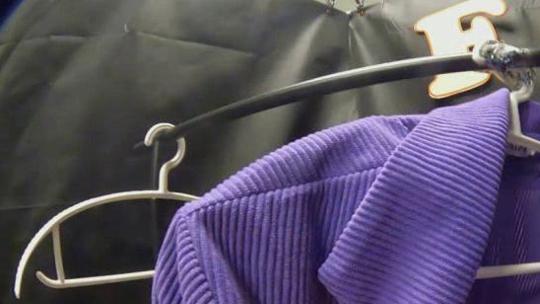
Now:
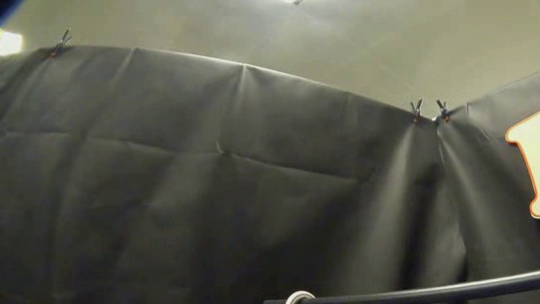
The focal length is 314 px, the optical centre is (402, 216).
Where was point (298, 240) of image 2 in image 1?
[185, 107]
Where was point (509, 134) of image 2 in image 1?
[418, 24]
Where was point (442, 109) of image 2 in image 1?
[359, 4]
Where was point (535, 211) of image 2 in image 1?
[433, 91]
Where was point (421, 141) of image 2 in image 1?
[330, 28]
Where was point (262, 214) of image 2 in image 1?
[155, 83]
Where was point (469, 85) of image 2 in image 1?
out of view
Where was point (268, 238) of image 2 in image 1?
[157, 105]
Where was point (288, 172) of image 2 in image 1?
[187, 46]
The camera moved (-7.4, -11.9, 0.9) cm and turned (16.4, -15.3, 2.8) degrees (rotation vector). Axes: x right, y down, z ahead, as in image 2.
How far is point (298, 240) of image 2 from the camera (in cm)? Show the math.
In image 1: (185, 107)
Lens distortion: too large to triangulate
Depth ≈ 59.9 cm
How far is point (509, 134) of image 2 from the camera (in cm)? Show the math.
In image 1: (418, 24)
Lens distortion: too large to triangulate
Depth ≈ 82.0 cm
